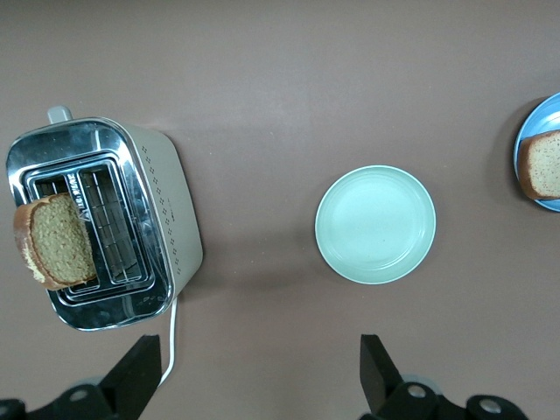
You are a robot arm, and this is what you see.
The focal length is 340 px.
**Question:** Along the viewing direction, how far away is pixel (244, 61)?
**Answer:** Close to 21.0 inches.

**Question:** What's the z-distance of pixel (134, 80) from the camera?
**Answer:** Roughly 21.2 inches from the viewpoint.

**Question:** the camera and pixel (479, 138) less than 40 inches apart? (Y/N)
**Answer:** Y.

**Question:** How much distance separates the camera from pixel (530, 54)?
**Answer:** Close to 21.0 inches.

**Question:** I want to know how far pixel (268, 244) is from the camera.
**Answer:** That's 22.9 inches.

